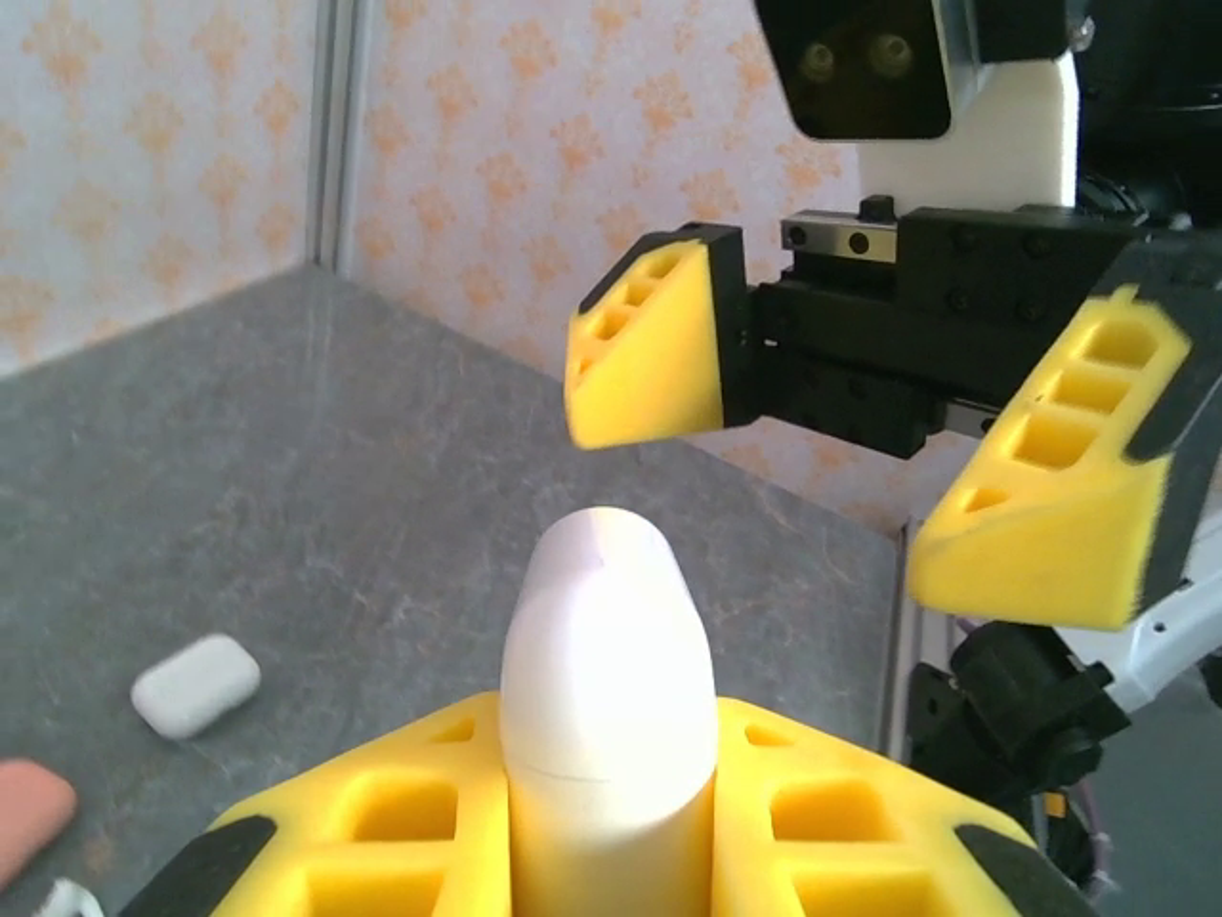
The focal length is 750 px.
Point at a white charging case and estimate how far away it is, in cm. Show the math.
Pixel: (608, 631)
Edge pixels: (499, 711), (716, 711)
Apparent size = 716 - 499 = 217 px
Real size: about 2.1 cm
Depth = focal length * real size / apparent size = 750 * 2.1 / 217 = 7.3 cm
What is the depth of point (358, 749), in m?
0.073
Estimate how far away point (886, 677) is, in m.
0.587
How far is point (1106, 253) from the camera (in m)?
0.151
